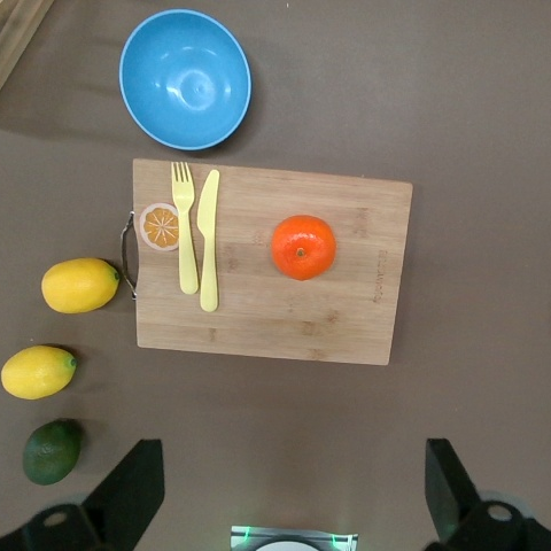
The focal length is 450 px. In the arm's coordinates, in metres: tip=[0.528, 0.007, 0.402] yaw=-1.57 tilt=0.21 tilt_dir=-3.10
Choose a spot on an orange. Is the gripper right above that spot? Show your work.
Orange: pixel (303, 241)
Going straight down, the gripper lands at: (310, 246)
Gap right in the image ≈ -0.008 m
Gap up in the image ≈ 0.005 m
Image right, in the arm's axes = (cos(yaw), sin(yaw)) = (cos(-1.57), sin(-1.57)) = (0.001, -1.000)
Image up, in the arm's axes = (-sin(yaw), cos(yaw)) = (1.000, 0.001)
Move = gap right · image right + gap up · image up = -0.008 · (0.001, -1.000) + 0.005 · (1.000, 0.001) = (0.005, 0.008) m
Target = tip + move = (0.528, 0.007) + (0.005, 0.008) = (0.533, 0.015) m
Length of the move = √(0.005² + 0.008²) = 0.009 m
Lined up (within 0.02 m)? 0.009 < 0.02, so yes
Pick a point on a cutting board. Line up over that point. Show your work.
Cutting board: pixel (334, 316)
Going straight down, the gripper lands at: (310, 246)
Gap right in the image ≈ 0.026 m
Gap up in the image ≈ -0.105 m
Image right, in the arm's axes = (cos(yaw), sin(yaw)) = (cos(-1.57), sin(-1.57)) = (0.001, -1.000)
Image up, in the arm's axes = (-sin(yaw), cos(yaw)) = (1.000, 0.001)
Move = gap right · image right + gap up · image up = 0.026 · (0.001, -1.000) + (-0.105) · (1.000, 0.001) = (-0.105, -0.026) m
Target = tip + move = (0.528, 0.007) + (-0.105, -0.026) = (0.423, -0.019) m
Length of the move = √((-0.105)² + (-0.026)²) = 0.108 m
Already lined up (within 0.02 m)? 0.108 ≥ 0.02, so no
